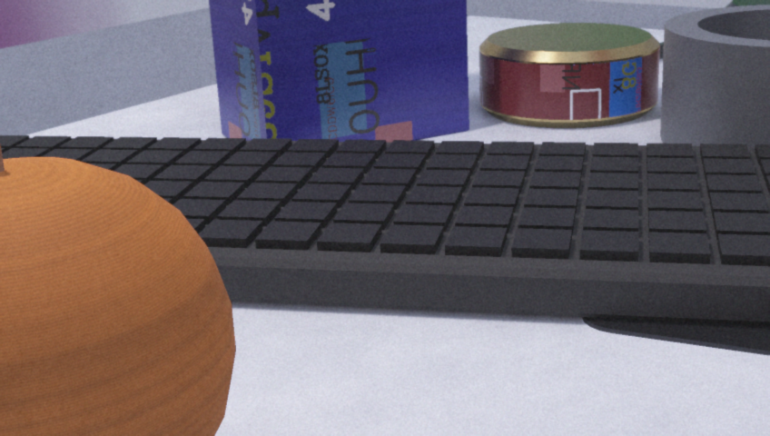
Input: am i right that the can at x=569, y=74 is further from camera than point x=439, y=307
True or false?
Output: true
Input: Assess if point x=718, y=130 is at a larger distance from the camera than point x=560, y=113. True or false?
Output: false
Input: What's the camera depth reading for point x=202, y=312?
Output: 20.3 cm
Input: Point x=252, y=9 is how far from the camera?
Output: 44.4 cm
Input: So how far is point x=718, y=130 from the can at x=569, y=74?
Output: 8.2 cm
Input: Work out how far point x=350, y=274 is from the camera's viewpoint.
Output: 31.3 cm
Input: Tell me the distance from the camera to point x=445, y=252.
Output: 31.5 cm
